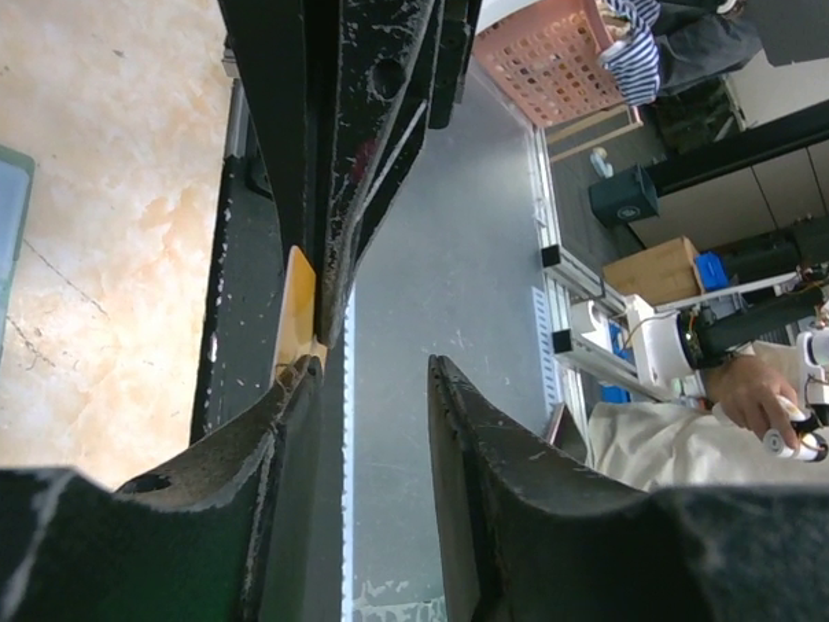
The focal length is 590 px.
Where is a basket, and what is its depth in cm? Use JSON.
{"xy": [540, 48], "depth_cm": 79.9}
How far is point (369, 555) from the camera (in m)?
0.42
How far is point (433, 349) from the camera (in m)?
0.56
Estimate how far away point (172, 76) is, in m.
0.40
